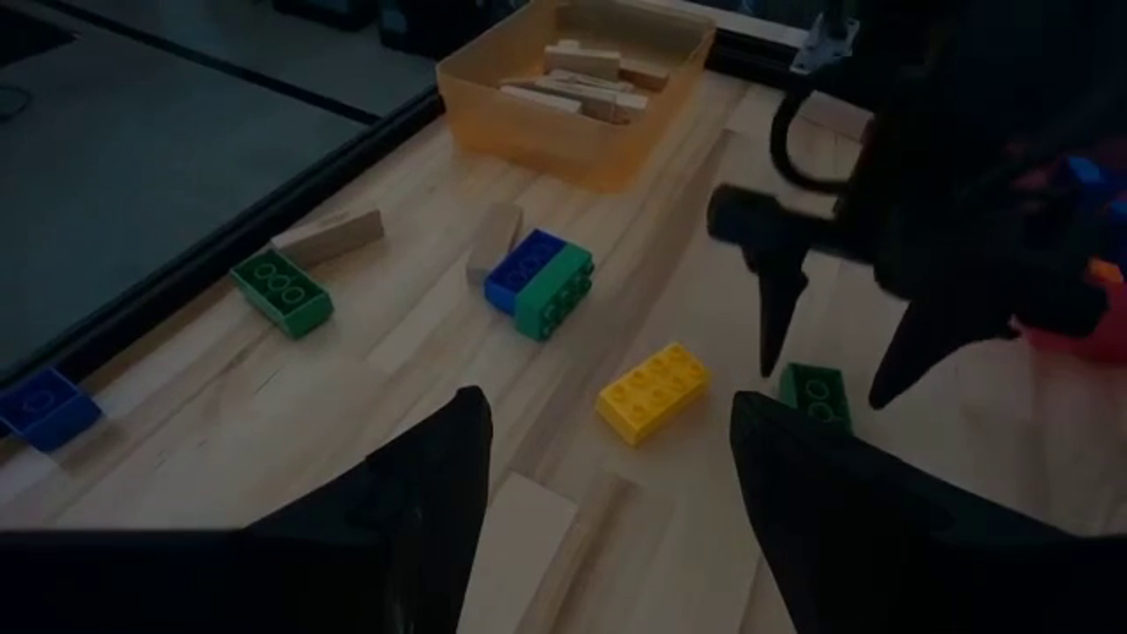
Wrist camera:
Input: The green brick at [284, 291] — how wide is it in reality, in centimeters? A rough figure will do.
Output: roughly 4 centimeters
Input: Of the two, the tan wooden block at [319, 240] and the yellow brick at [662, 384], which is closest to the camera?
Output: the yellow brick
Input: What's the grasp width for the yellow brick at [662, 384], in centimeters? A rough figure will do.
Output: roughly 3 centimeters
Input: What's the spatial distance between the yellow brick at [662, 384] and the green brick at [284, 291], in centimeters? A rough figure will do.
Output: roughly 24 centimeters
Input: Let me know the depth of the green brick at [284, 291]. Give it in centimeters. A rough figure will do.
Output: roughly 36 centimeters
